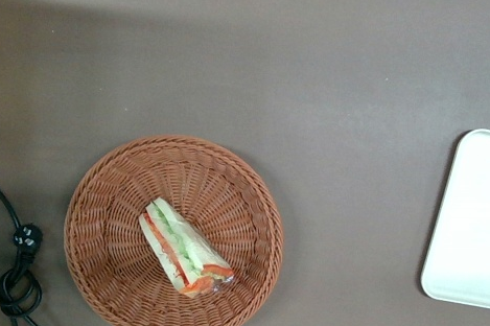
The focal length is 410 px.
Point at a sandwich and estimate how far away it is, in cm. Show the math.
Position in the image: (185, 250)
Endpoints: (163, 268), (198, 234)
Span in pixels = sqrt((198 - 163)^2 + (268 - 234)^2) = 49 px
True span ≈ 6.5 cm
Distance = focal length * true span / span in pixels = 410 * 6.5 / 49 = 54.4 cm
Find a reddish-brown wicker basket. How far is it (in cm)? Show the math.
Position in the image: (112, 182)
Endpoints: (64, 240), (283, 240)
Span in pixels = 283 - 64 = 219 px
True span ≈ 29.3 cm
Distance = focal length * true span / span in pixels = 410 * 29.3 / 219 = 54.9 cm
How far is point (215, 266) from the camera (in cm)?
51.4
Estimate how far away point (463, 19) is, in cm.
57.1
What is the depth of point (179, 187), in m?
0.579
